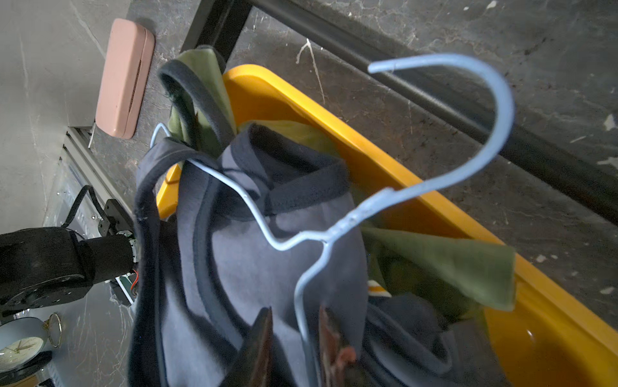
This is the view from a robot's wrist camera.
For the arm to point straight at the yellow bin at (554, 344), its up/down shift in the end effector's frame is 0.060 metres down.
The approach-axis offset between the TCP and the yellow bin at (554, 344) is 0.026 metres.
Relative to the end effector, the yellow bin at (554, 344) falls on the right.
